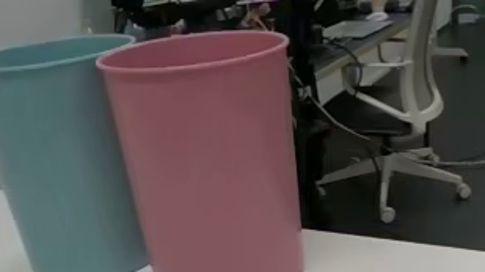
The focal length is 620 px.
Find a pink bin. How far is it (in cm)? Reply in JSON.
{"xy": [207, 148], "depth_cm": 49.0}
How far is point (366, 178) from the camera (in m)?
3.012
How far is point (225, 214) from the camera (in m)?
0.520
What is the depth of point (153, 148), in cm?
49.5
